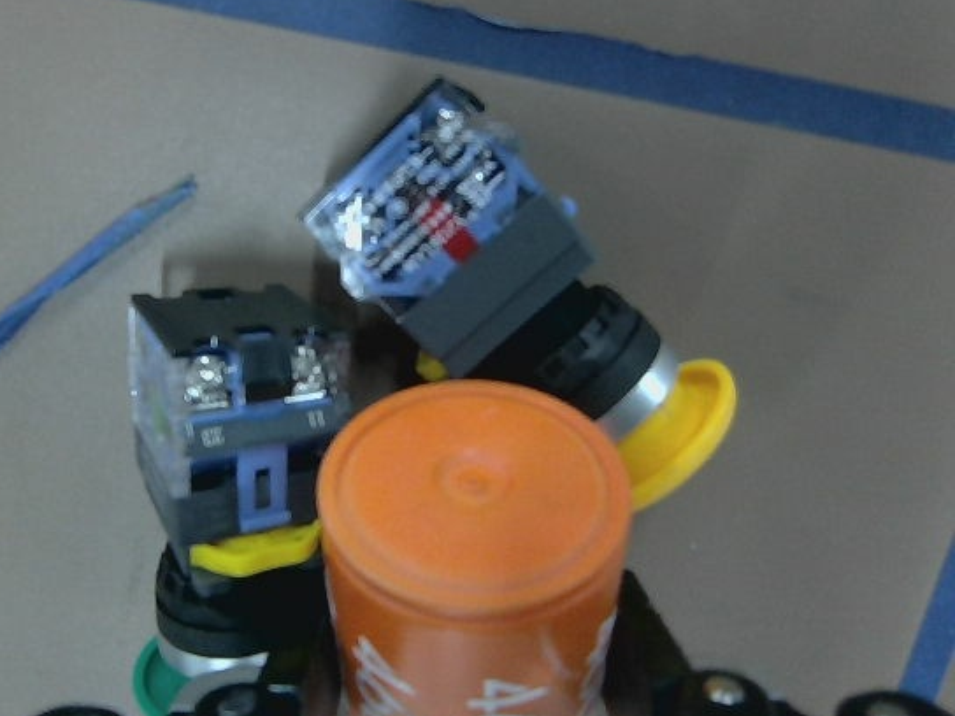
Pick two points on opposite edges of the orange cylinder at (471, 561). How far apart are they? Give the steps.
True size ≈ 3.6 cm
Edges: (327, 561), (622, 561)
Apparent size = 622 − 327 = 295 px
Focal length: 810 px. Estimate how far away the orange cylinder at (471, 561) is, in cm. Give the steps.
Depth = focal length × true size ÷ apparent size = 810 × 3.6 ÷ 295 = 9.9 cm
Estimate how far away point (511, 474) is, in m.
0.11
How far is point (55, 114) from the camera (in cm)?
15.3
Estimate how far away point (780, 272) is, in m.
0.17
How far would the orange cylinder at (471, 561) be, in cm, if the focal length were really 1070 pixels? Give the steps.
Depth = focal length × true size ÷ apparent size = 1070 × 3.6 ÷ 295 = 13.1 cm
